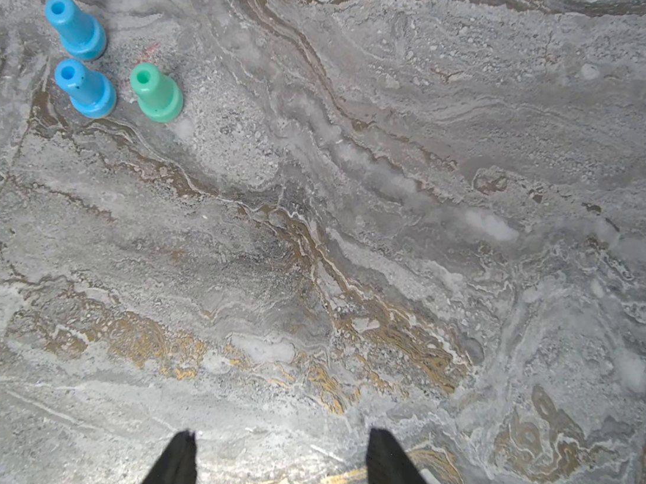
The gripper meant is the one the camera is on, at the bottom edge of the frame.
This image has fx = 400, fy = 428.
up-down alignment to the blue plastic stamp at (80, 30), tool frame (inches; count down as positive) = -3.2
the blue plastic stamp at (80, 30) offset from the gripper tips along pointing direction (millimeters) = 195
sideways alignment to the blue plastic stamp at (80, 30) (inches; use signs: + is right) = -4.8
